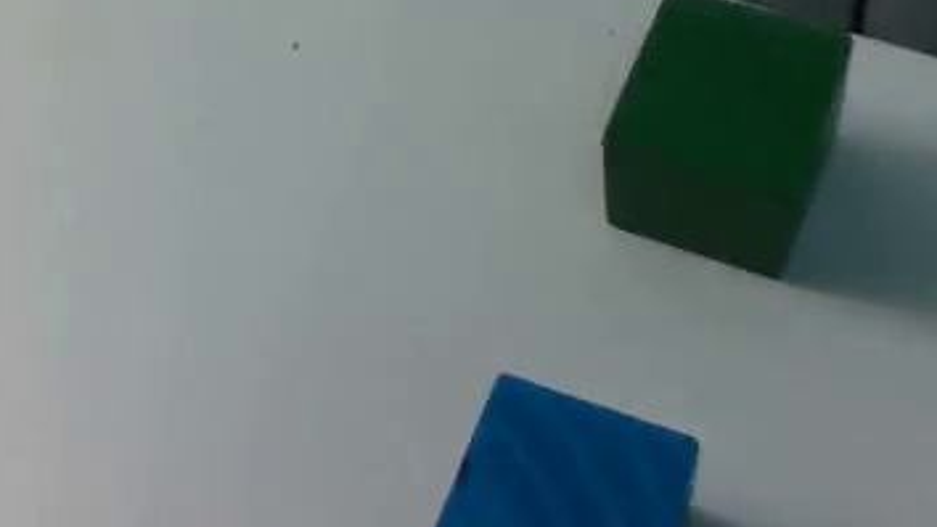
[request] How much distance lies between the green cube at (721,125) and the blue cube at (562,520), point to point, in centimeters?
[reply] 11.3 centimeters
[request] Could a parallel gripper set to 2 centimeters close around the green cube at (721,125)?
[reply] No
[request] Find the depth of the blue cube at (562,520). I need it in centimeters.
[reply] 36.3 centimeters
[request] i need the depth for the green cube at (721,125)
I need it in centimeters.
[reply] 41.0 centimeters
